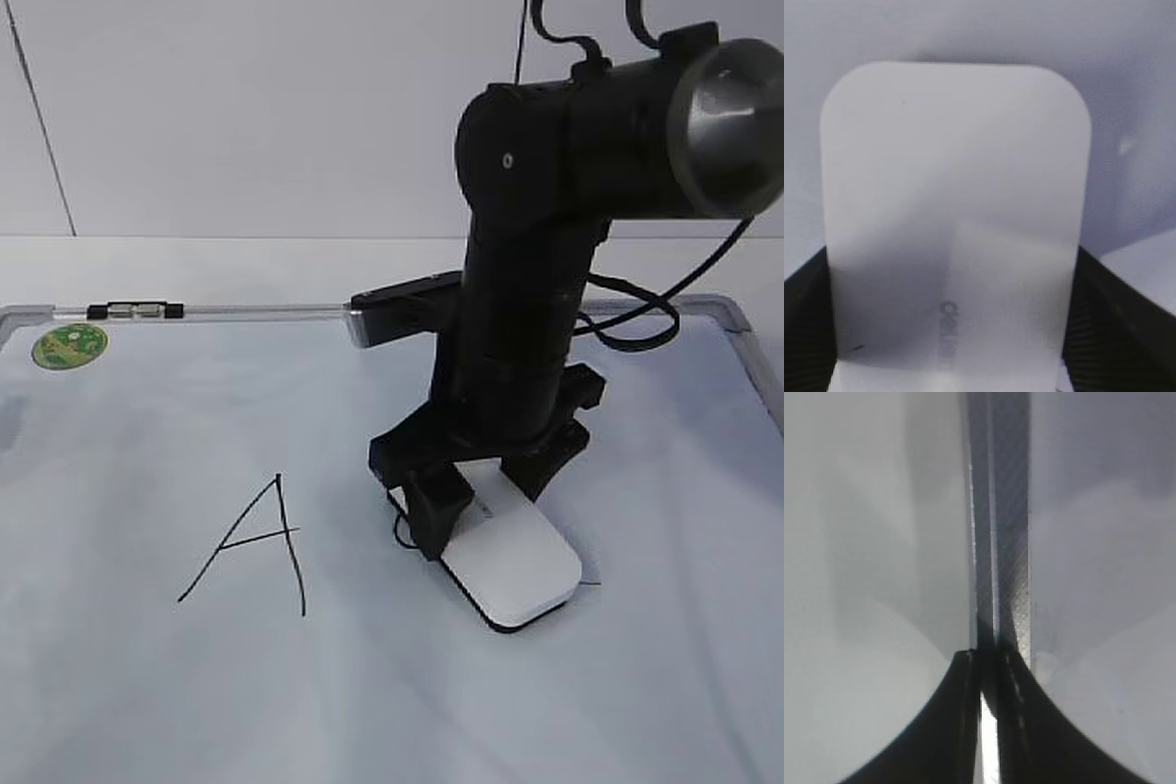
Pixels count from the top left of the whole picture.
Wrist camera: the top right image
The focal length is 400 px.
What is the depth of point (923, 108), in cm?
9.0
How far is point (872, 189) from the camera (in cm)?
9.5
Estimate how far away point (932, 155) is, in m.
0.092
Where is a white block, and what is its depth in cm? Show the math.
Position in the image: (955, 221)
Edges: (825, 226), (1080, 226)
Size in pixels = 1080 - 825 = 255 px
True size ≈ 6.1 cm
Distance from the camera = focal length × true size / size in pixels = 400 × 6.1 / 255 = 9.6 cm
